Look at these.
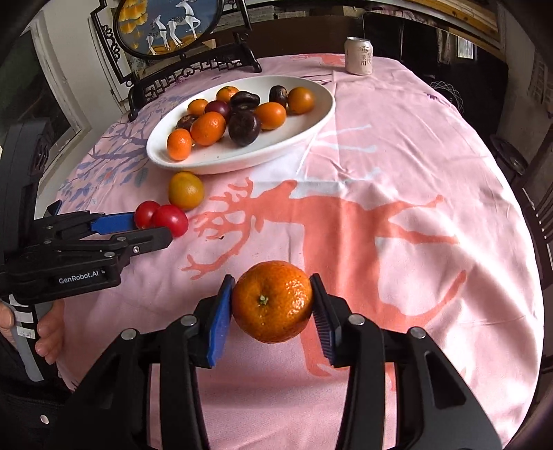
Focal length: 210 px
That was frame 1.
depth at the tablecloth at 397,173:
0.178 m
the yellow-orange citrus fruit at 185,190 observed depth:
0.174 m
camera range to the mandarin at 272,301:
0.094 m
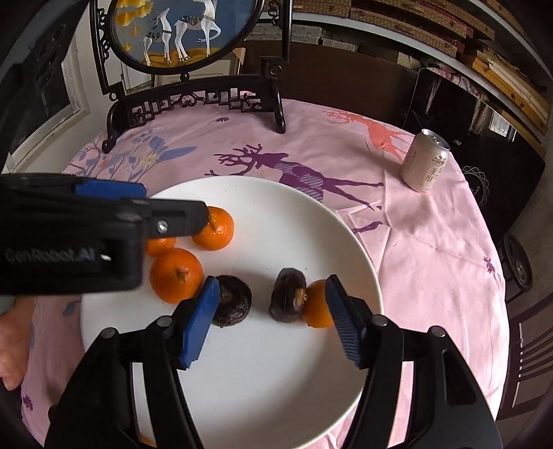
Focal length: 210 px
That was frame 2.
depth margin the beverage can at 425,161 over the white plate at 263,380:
0.112 m
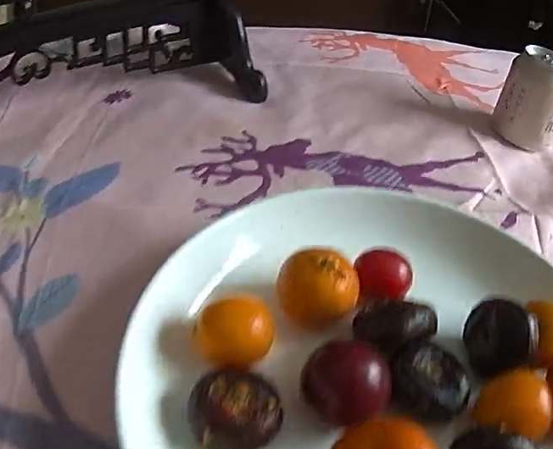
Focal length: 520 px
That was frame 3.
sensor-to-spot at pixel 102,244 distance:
0.305 m
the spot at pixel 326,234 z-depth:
0.298 m
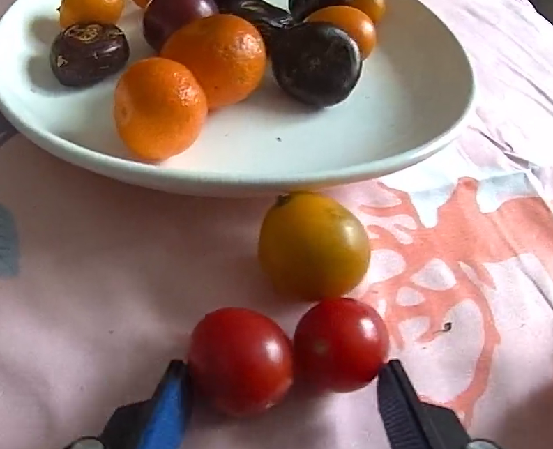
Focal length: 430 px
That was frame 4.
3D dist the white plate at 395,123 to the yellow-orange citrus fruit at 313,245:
0.105 m
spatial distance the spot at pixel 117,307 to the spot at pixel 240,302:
0.042 m
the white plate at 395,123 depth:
0.200 m
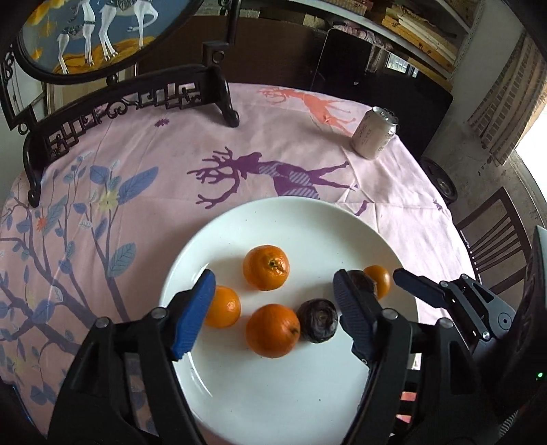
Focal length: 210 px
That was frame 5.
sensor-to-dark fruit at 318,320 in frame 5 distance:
0.162 m
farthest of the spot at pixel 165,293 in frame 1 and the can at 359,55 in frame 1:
the can at 359,55 in frame 1
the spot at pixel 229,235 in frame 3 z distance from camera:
0.276 m
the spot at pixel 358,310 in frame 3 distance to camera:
0.267 m
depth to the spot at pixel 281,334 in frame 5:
0.132 m
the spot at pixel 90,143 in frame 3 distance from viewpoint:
0.393 m
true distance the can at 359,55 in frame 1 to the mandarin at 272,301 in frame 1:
0.490 m
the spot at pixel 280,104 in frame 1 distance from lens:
0.236 m
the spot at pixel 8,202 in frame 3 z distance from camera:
0.334 m
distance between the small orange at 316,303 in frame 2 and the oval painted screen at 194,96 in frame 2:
0.425 m
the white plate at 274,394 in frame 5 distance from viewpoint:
0.136 m
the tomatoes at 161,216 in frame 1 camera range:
0.162 m
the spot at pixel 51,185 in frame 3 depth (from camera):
0.346 m
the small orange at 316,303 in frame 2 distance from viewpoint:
0.134 m
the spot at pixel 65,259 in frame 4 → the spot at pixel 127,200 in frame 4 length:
0.034 m
